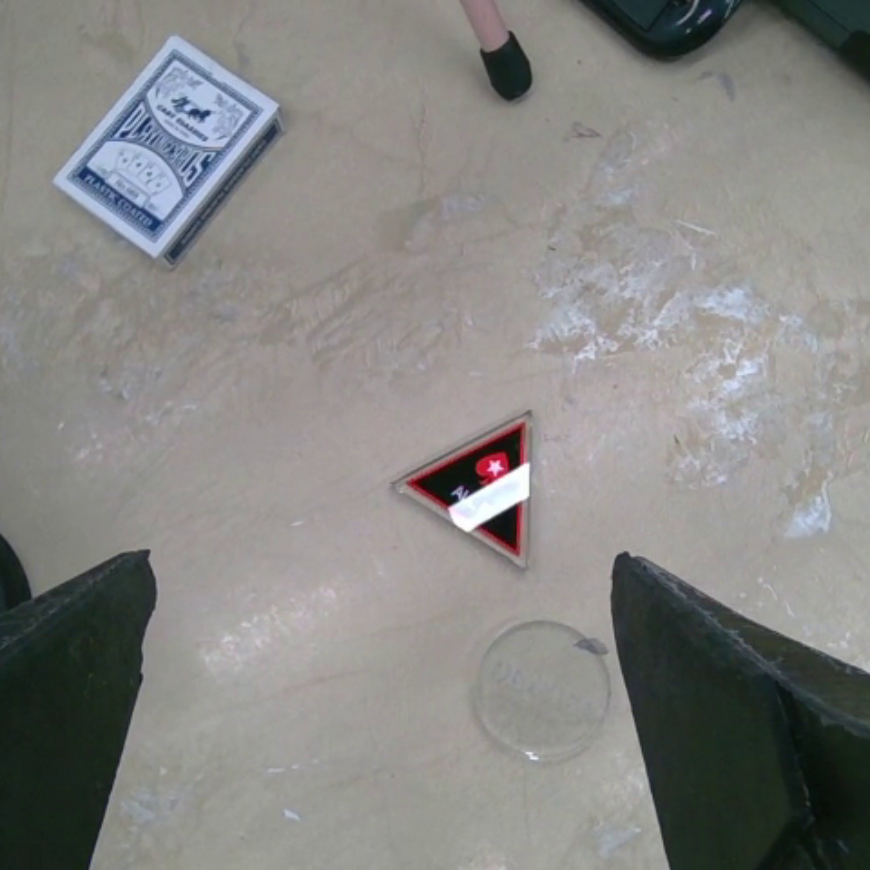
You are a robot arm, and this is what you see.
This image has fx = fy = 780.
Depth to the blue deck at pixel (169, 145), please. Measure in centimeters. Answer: About 35.8cm.
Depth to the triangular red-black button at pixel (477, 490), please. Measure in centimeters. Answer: About 34.1cm.
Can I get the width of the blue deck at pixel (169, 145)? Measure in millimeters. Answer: Roughly 91mm.
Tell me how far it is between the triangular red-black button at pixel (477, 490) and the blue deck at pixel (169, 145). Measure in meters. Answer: It's about 0.212m.
